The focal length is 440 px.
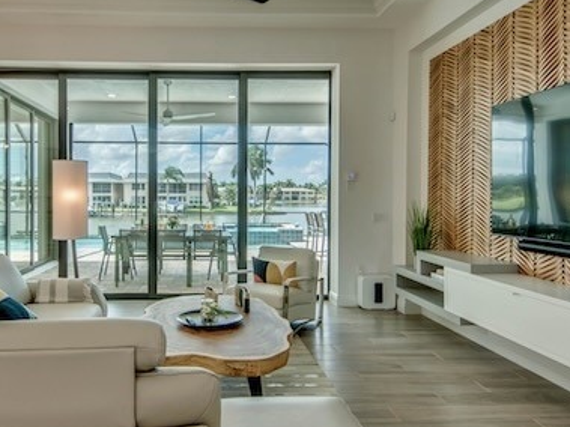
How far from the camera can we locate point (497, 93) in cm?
407

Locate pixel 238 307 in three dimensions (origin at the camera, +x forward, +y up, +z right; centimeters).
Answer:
(321, -68, -35)

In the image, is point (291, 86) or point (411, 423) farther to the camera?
point (291, 86)

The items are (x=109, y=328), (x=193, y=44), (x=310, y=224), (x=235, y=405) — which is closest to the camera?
(x=109, y=328)

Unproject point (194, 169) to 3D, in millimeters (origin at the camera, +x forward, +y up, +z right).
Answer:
(5437, 566, -1160)

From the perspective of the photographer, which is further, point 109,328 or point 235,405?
point 235,405

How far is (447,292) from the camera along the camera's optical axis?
13.0 feet

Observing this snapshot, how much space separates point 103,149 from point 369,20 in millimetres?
3505

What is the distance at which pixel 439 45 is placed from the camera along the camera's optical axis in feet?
15.9

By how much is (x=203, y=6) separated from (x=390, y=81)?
233 cm

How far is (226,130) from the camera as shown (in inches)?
215

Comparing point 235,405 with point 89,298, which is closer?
point 235,405

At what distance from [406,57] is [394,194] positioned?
155 cm

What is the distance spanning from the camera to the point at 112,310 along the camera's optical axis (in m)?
4.74

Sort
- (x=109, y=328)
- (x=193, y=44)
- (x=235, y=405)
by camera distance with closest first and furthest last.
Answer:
(x=109, y=328) < (x=235, y=405) < (x=193, y=44)

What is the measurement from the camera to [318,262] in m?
4.39

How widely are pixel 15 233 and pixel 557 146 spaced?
5.95 m

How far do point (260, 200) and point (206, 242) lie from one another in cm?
87

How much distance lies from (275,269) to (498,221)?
1896 millimetres

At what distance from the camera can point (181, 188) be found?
540 cm

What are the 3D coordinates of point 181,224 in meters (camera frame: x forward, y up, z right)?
(5.44, -0.14, -1.33)

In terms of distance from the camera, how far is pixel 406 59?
201 inches

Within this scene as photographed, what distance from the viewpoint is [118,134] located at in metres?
5.30
